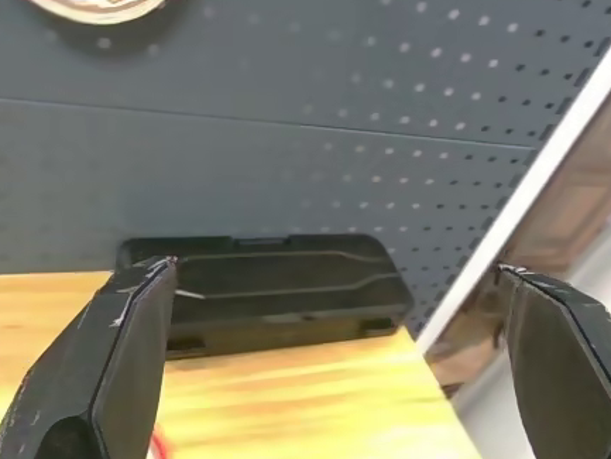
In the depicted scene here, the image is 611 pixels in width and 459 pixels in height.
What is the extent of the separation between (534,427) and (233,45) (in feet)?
0.830

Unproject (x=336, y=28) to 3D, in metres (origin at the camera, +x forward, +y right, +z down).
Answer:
(0.317, 0.017, -0.112)

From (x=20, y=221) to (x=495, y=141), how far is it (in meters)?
0.328

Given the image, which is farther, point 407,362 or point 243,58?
point 407,362

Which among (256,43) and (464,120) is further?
(464,120)

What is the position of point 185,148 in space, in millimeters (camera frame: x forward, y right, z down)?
(333, -71, -48)

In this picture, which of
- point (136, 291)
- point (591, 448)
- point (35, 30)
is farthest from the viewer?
point (35, 30)

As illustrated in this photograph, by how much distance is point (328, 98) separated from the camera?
1.130 ft

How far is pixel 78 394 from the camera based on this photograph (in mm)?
84

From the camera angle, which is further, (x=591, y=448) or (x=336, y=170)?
(x=336, y=170)

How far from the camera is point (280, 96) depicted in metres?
0.332

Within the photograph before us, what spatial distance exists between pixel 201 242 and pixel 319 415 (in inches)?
5.36

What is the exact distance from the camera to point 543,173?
46.3cm

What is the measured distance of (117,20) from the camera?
25.8 centimetres

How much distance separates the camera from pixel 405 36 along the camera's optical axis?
335 millimetres

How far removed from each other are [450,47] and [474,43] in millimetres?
17

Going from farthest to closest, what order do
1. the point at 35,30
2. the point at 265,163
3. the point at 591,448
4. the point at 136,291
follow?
the point at 265,163 → the point at 35,30 → the point at 136,291 → the point at 591,448

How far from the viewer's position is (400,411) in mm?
355

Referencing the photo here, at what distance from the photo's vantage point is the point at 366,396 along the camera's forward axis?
1.175 feet

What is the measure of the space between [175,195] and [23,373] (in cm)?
13.5

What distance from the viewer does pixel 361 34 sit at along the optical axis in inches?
12.79

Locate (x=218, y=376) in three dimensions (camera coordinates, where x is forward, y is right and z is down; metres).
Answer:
(0.338, -0.053, 0.089)

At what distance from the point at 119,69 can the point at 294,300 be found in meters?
0.170
